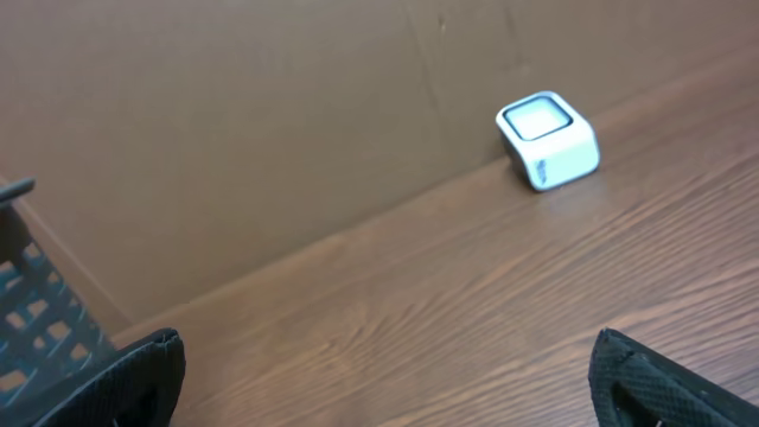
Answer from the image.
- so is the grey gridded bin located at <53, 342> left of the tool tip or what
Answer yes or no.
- Yes.
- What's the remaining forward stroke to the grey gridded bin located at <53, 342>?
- ~10.7 cm.
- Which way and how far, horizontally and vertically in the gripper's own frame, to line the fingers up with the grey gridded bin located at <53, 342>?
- Left by 20.4 cm, down by 10.4 cm.
